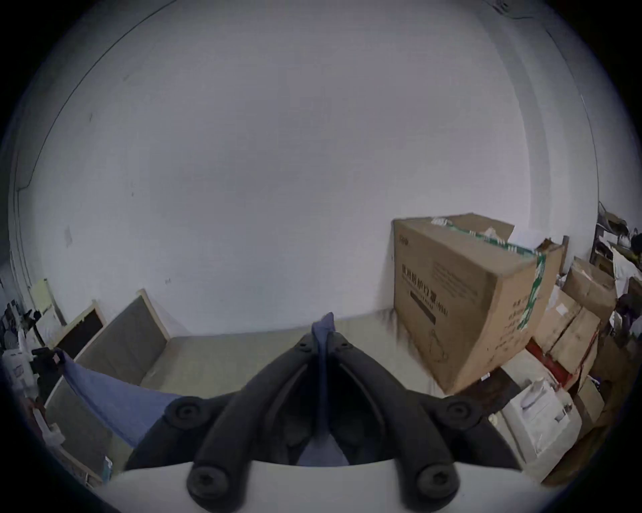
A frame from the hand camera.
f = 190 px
Measured from the camera, pixel column 404, row 98 is 24 inches away.
The range from the camera to pixel column 195, row 365 is 30 inches.
Of pixel column 415, row 212 and pixel column 217, row 326, the more remote from the camera is pixel column 217, row 326.
Of pixel column 200, row 332 and pixel column 399, row 187, nearest the camera position is pixel column 399, row 187.
The actual distance between pixel column 217, row 326 and pixel column 226, row 169 is close to 34 inches.
